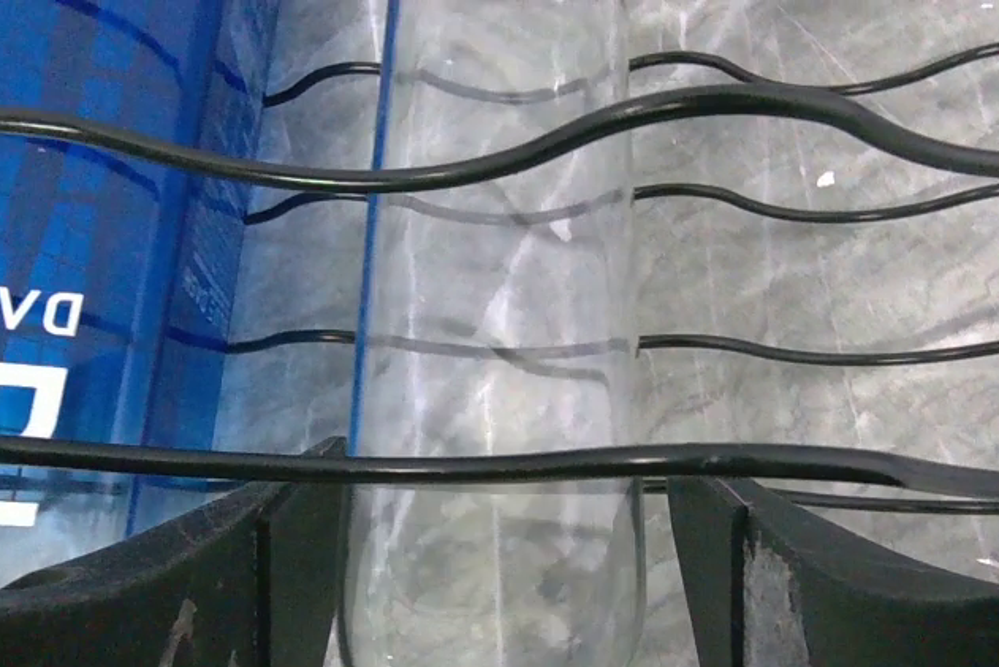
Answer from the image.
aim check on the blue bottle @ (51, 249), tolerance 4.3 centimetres no
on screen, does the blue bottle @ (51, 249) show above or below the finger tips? above
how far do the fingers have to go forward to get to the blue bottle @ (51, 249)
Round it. 1 inch
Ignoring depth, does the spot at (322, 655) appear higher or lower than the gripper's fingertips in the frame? lower
